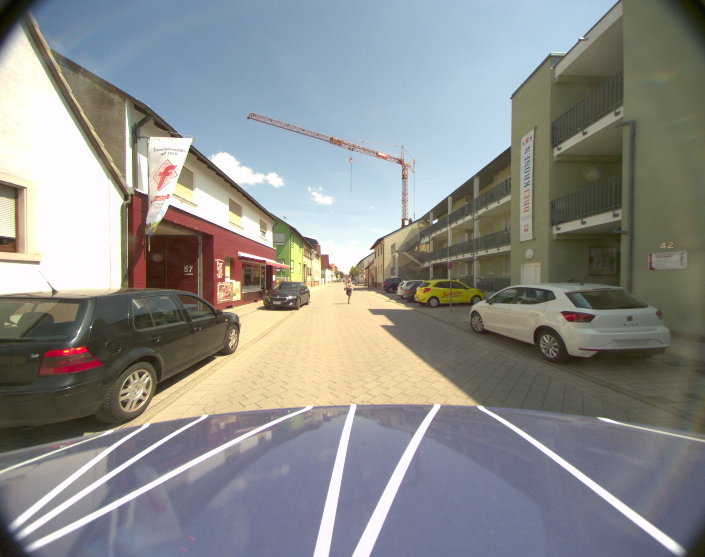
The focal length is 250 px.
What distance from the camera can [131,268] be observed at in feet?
22.7

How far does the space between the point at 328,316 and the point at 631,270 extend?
33.0 ft

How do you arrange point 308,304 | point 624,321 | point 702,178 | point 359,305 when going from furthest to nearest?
point 359,305 > point 308,304 > point 702,178 > point 624,321

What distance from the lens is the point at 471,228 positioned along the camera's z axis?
22.9 meters

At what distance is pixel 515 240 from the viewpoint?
11.5m

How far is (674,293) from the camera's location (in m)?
6.02

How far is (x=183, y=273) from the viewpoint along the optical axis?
35.9 feet

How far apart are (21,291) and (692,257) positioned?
14183 millimetres

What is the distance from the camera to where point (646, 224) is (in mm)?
6541

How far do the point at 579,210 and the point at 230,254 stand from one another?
15412mm

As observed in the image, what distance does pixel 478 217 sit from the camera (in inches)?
739

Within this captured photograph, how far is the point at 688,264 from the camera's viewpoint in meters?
5.75

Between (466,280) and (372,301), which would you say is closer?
(372,301)

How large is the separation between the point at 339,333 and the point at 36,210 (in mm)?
7237

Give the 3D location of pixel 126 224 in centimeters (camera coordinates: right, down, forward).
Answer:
(-626, -156, 683)

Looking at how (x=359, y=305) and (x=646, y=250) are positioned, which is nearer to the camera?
(x=646, y=250)

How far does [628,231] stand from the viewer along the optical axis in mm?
6986

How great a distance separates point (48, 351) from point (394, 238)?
110 feet

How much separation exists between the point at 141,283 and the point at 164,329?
5.26m

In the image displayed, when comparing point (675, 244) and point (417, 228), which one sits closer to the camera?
point (675, 244)

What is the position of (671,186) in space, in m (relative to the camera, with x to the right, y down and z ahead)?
(7.78, -2.31, 6.07)

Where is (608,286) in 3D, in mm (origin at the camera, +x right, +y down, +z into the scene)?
(10006, 200, 9750)

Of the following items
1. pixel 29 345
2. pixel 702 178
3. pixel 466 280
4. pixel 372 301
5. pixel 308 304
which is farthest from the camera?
pixel 466 280
